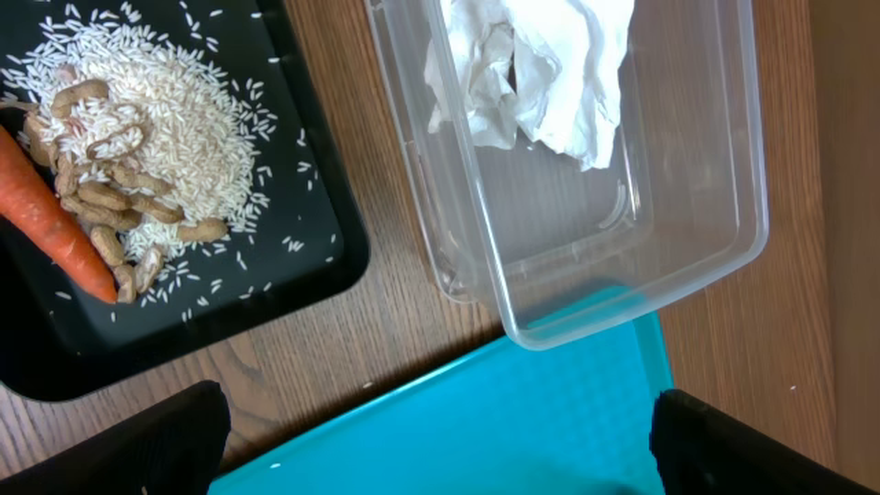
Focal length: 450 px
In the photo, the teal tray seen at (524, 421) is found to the right of the gripper.
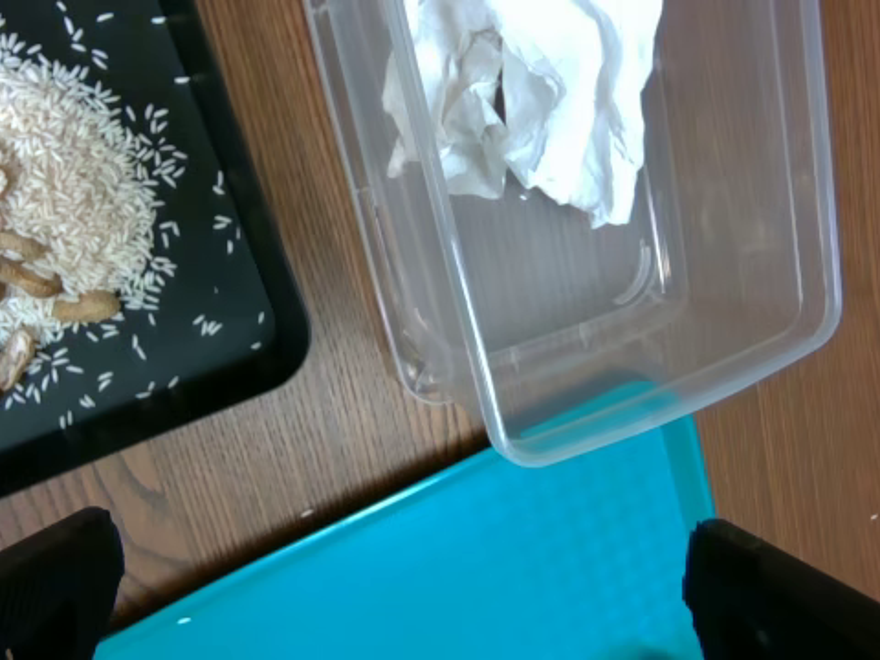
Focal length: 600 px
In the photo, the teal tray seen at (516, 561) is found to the right of the gripper.
